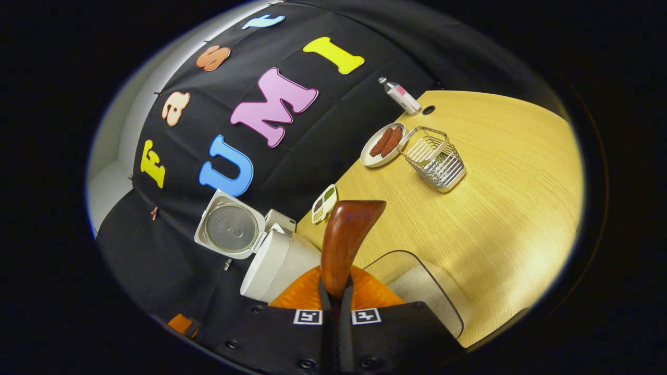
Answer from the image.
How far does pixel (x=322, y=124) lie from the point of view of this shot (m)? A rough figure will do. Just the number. 0.70
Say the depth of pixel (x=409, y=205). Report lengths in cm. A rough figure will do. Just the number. 33
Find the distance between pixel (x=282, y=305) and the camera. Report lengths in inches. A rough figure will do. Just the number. 3
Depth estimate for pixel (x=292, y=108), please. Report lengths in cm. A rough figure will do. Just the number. 65
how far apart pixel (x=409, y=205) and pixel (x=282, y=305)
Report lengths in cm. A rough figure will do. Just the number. 32
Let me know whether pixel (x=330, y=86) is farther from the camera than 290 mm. Yes.
